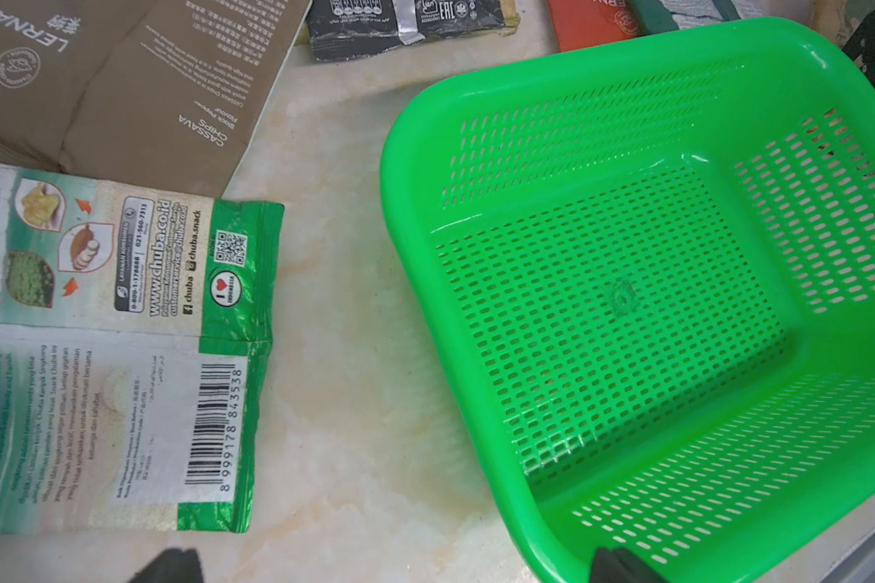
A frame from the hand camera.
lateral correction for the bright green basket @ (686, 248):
24.5 cm to the right
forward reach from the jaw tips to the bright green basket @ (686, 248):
26.3 cm
